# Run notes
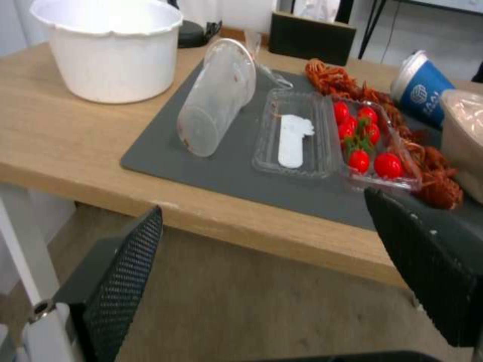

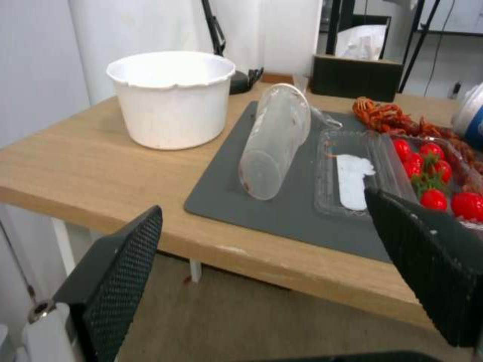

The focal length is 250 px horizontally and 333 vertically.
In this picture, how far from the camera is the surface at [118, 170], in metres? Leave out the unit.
0.369
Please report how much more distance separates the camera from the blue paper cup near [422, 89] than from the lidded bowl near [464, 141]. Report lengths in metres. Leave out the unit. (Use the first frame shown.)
0.163
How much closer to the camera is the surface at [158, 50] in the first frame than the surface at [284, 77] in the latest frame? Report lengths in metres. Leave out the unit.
0.389
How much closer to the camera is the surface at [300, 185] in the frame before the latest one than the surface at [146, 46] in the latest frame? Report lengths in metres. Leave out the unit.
0.589
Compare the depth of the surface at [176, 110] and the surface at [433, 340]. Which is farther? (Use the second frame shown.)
surface at [433, 340]
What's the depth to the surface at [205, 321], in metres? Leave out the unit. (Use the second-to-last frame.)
0.980
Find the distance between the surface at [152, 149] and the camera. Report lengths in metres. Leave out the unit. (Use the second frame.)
0.422
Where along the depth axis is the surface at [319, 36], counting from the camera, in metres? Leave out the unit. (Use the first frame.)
0.667
